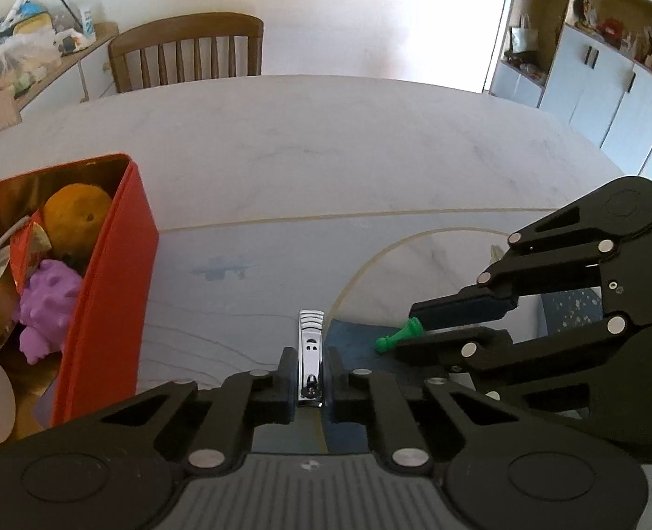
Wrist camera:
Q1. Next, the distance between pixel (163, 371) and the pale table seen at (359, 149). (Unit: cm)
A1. roughly 25.2 cm

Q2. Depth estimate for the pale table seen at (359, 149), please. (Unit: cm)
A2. roughly 31.4 cm

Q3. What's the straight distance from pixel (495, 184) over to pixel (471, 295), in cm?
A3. roughly 20.1 cm

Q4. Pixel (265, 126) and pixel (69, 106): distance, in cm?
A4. roughly 34.8 cm

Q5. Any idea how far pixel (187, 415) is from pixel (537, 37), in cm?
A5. roughly 340.7 cm

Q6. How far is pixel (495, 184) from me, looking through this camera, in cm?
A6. roughly 30.4 cm

